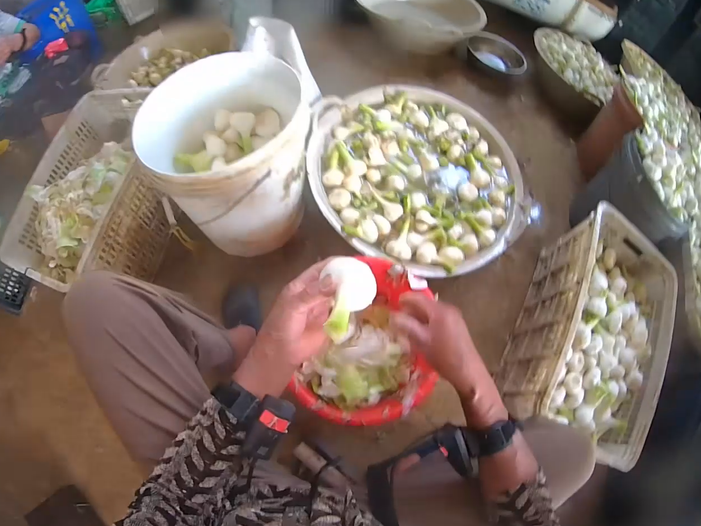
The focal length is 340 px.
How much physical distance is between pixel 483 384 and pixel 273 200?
47.6 centimetres

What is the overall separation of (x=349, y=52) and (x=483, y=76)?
570mm

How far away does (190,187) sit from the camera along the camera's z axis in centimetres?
47.4

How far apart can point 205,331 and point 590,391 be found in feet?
2.535

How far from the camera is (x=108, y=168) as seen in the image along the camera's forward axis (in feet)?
2.092

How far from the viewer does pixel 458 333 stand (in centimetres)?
36.9

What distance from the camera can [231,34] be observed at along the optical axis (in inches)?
35.09

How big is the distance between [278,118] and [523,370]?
770mm

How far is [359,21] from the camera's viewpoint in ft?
3.270

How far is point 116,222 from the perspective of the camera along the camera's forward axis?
60.2 cm

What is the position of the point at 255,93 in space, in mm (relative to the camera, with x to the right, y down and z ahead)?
(-189, -354, 628)

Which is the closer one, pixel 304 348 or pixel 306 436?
pixel 304 348

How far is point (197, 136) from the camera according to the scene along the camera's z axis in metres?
0.696

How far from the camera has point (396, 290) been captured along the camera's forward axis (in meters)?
0.610

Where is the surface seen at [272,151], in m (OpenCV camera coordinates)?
(-0.117, -0.171, 0.494)

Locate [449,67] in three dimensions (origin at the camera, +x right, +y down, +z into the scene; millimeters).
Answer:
(399, -756, 1139)

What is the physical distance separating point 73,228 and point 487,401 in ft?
2.676

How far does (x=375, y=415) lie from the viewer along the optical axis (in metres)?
0.520

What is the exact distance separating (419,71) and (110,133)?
106.3 centimetres
